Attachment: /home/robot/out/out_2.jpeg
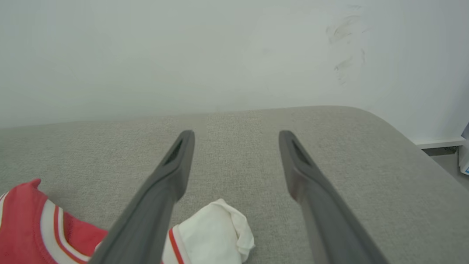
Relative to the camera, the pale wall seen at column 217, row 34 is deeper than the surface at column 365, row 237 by 45 centimeters.
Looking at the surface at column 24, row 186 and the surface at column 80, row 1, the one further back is the surface at column 80, row 1.
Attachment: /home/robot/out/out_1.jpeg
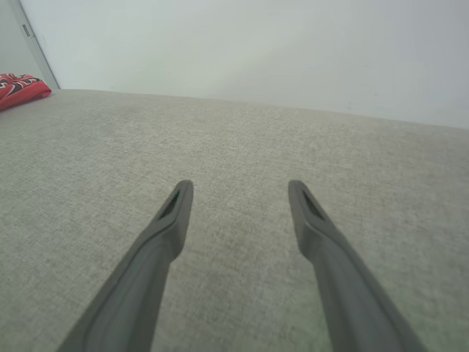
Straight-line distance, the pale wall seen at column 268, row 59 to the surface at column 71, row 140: 36 centimeters.
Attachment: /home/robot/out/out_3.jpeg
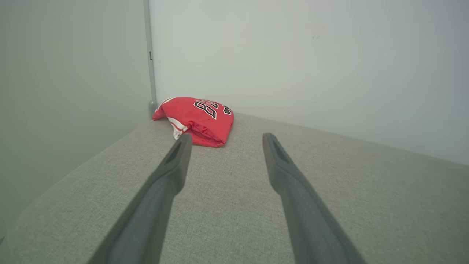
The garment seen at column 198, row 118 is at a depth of 40 centimeters.
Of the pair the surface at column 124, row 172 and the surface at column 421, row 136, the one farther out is the surface at column 421, row 136.
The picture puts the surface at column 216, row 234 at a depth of 22 centimeters.
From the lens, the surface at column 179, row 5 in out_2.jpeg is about 47 centimeters away.
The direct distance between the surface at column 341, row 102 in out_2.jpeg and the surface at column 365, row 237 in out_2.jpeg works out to 65 centimeters.
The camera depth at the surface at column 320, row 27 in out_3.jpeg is 58 centimeters.
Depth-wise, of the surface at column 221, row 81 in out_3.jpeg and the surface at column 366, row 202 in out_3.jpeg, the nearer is the surface at column 366, row 202 in out_3.jpeg.
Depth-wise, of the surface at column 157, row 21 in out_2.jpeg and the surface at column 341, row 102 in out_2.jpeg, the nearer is the surface at column 157, row 21 in out_2.jpeg.
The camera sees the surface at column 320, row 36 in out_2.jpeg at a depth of 53 centimeters.
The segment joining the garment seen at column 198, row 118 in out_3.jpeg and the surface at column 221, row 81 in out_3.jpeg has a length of 39 centimeters.
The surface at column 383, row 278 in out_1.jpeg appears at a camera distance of 10 centimeters.
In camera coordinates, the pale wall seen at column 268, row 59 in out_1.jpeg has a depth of 44 centimeters.
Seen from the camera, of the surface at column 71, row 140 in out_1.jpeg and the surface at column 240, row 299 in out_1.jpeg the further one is the surface at column 71, row 140 in out_1.jpeg.
